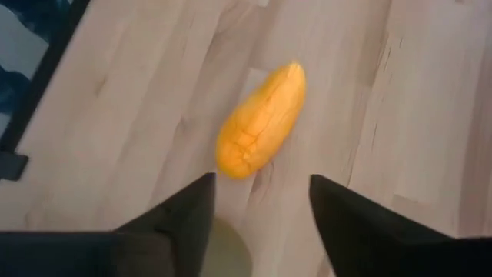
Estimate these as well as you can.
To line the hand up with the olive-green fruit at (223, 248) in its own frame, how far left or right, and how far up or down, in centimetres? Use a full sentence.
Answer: To line the gripper up with the olive-green fruit at (223, 248) in its own frame, it should move 3.0 centimetres left and 12.3 centimetres down.
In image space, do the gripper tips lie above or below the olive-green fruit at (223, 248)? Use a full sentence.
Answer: The gripper tips appear above the olive-green fruit at (223, 248) in the picture.
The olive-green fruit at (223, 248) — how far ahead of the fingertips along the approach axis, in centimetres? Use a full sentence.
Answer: Along where the gripper points, the separation between its tips and the olive-green fruit at (223, 248) is 8.9 centimetres.
